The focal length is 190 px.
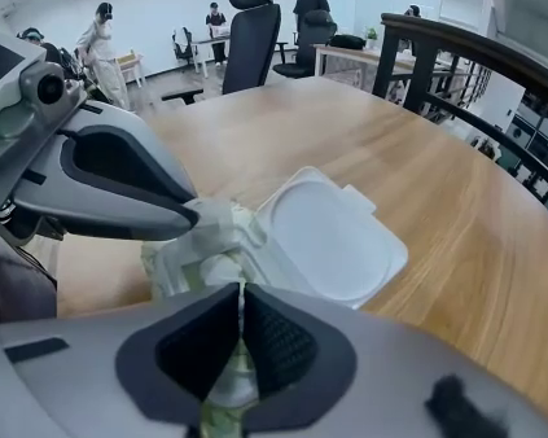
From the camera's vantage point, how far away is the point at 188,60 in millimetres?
3881

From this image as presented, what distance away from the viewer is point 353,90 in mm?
537

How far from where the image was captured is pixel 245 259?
0.12m

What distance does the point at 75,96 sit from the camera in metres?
0.07

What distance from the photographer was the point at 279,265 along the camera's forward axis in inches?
4.98

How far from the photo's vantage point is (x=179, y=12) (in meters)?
2.81

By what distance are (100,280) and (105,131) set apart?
0.535 feet

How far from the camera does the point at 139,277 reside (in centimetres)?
16.9

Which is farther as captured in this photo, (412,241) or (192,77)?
(192,77)

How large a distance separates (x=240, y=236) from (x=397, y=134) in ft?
1.35

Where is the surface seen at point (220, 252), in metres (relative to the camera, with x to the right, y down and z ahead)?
(-0.033, 0.022, 0.122)

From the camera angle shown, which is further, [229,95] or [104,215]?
[229,95]

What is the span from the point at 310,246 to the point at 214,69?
5.47 meters

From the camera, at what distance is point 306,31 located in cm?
175.2

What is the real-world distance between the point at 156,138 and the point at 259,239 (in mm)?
102

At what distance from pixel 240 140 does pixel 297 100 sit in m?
0.24

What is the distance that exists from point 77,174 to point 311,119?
0.41m

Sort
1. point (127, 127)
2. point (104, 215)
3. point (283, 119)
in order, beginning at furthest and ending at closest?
point (283, 119) → point (127, 127) → point (104, 215)

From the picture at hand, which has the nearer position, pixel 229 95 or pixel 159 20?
pixel 229 95

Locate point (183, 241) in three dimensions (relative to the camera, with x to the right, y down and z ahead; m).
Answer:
(-0.059, 0.016, 0.121)

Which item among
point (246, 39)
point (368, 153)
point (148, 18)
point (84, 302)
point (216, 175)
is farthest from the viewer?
point (148, 18)

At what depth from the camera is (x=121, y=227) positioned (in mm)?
84

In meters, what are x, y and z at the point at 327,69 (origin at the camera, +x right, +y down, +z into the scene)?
(0.620, -1.545, 1.704)
